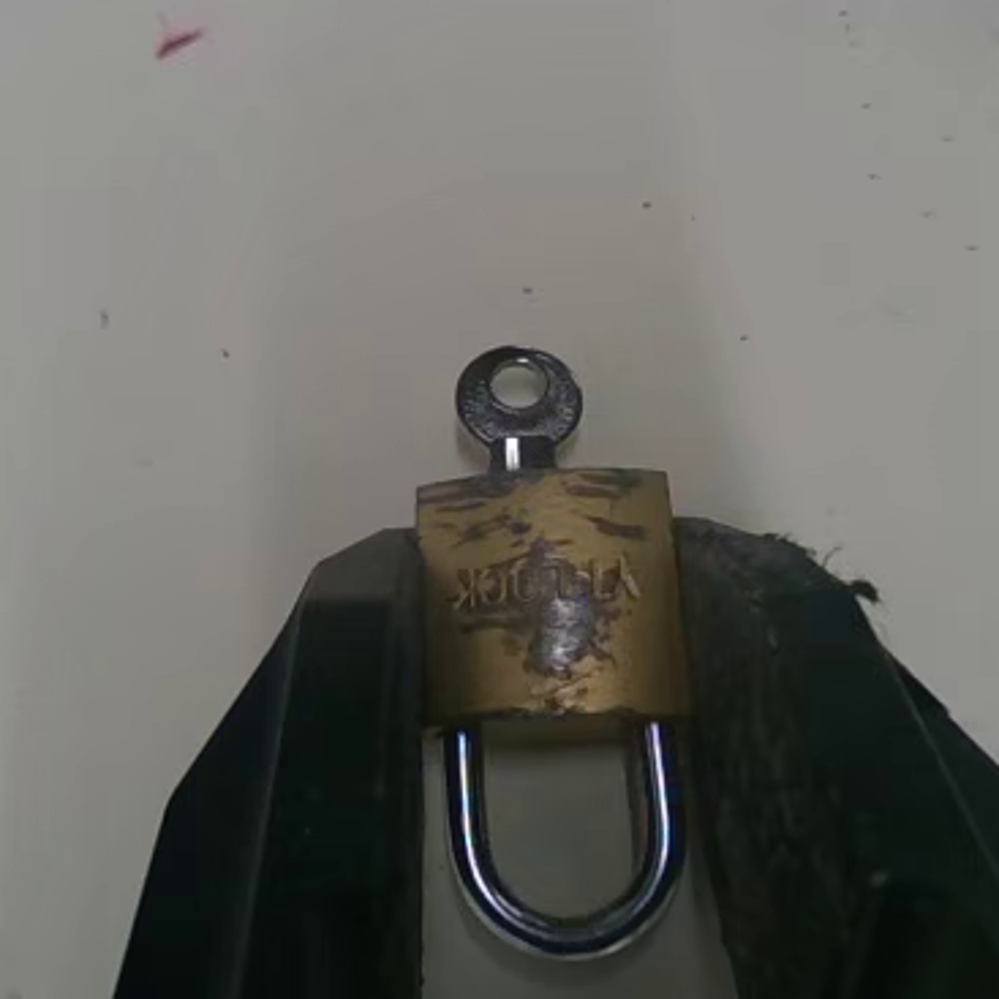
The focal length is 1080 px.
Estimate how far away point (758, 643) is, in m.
0.07
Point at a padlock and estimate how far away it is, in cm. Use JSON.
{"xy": [551, 594], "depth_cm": 9.1}
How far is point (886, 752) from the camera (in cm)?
6.5
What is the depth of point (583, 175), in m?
0.12
